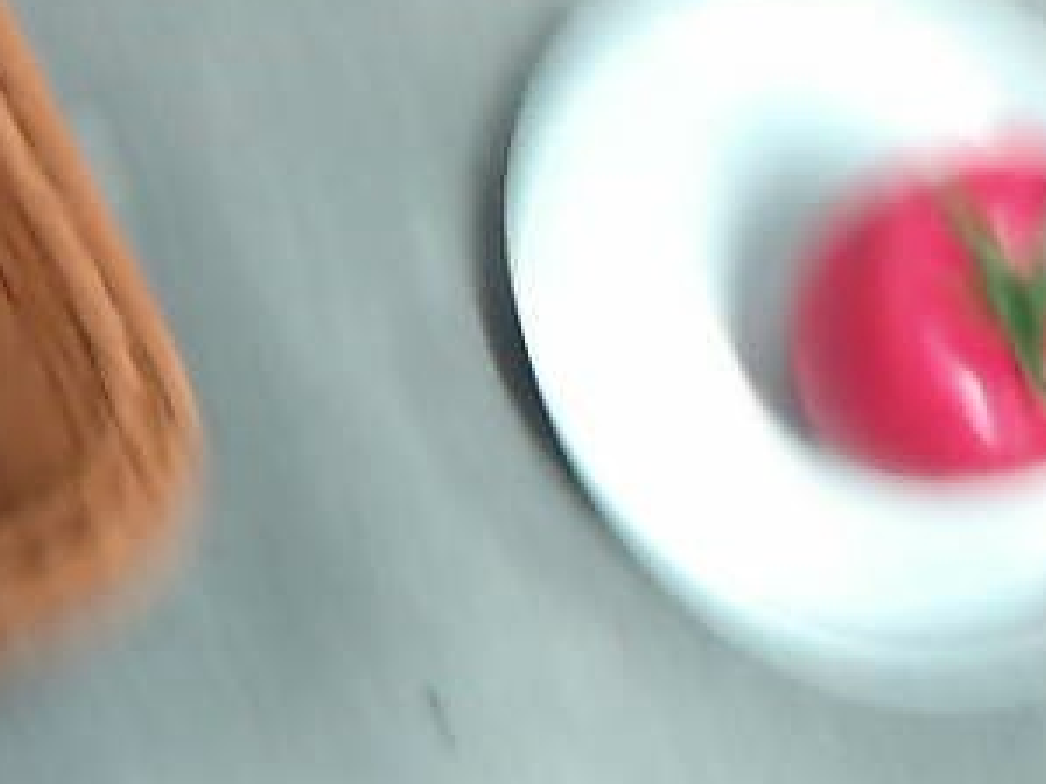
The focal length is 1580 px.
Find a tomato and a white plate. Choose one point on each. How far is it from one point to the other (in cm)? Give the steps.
Tomato: pixel (974, 309), depth ≈ 33.5 cm
White plate: pixel (757, 64), depth ≈ 39.5 cm
Difference across the image ≈ 8.0 cm
Depth difference = 39.5 − 33.5 = 6.0 cm
Distance = √(difference across the image² + depth difference²) = √(8.0² + 6.0²) = 10.0 cm
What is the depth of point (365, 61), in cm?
35.9
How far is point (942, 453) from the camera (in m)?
0.343
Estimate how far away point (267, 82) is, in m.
0.348
